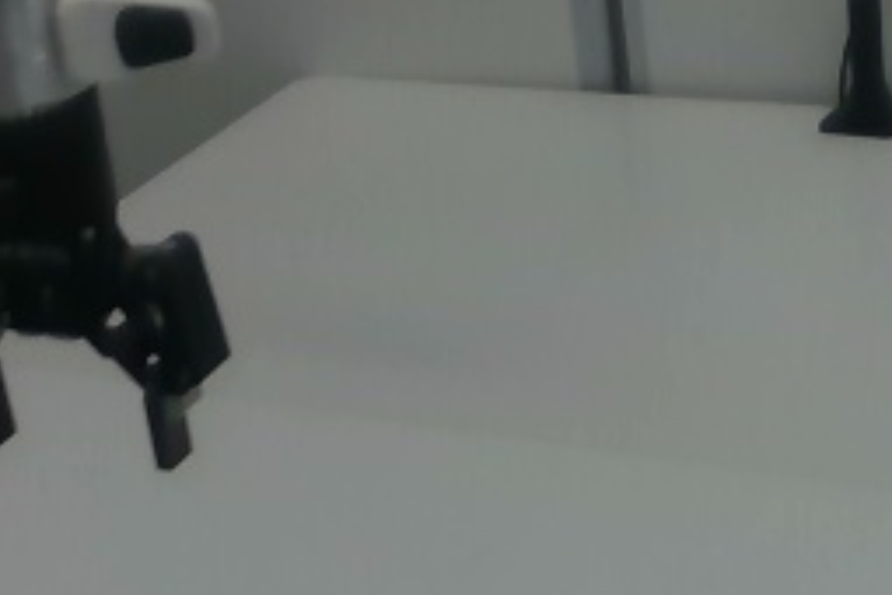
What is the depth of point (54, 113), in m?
0.86
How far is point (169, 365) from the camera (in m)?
0.90
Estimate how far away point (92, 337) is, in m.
0.89
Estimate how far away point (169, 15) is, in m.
0.85
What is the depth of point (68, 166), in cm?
85.6
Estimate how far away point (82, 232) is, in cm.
87.6
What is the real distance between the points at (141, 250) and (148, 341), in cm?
5.1
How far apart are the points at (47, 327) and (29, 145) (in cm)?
9.3
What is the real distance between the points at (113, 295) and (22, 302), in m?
0.04
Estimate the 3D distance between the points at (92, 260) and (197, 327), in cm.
5.2
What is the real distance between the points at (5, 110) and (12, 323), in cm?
10.7
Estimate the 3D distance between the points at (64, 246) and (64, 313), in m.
0.03
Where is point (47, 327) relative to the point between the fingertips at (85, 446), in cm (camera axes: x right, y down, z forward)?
-0.7, -4.9, -4.3
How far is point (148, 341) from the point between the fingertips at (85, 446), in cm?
6.6
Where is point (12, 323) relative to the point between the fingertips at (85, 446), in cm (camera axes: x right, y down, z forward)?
-2.3, -5.1, -3.7
